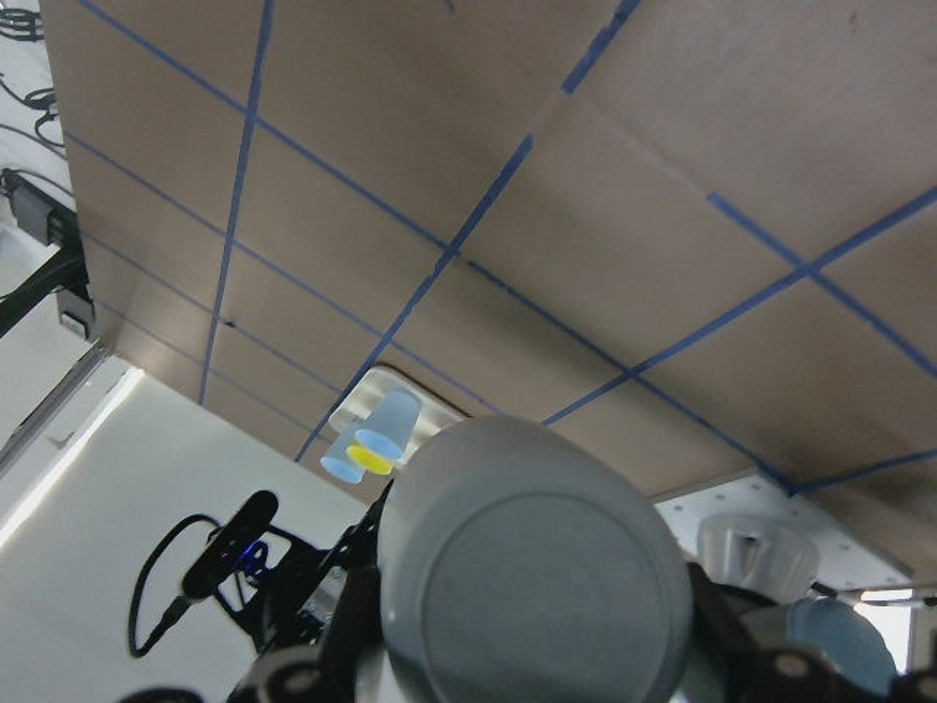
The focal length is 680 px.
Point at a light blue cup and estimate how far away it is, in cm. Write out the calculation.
Position in the image: (385, 432)
Endpoints: (375, 453), (406, 391)
Size in pixels = √((406 - 375)² + (453 - 391)²) = 69 px
Actual size ≈ 10.0 cm
Depth = focal length × actual size / size in pixels = 680 × 10.0 / 69 = 98.6 cm
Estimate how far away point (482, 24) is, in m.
0.49
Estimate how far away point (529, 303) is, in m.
0.73
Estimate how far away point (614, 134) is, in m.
0.52
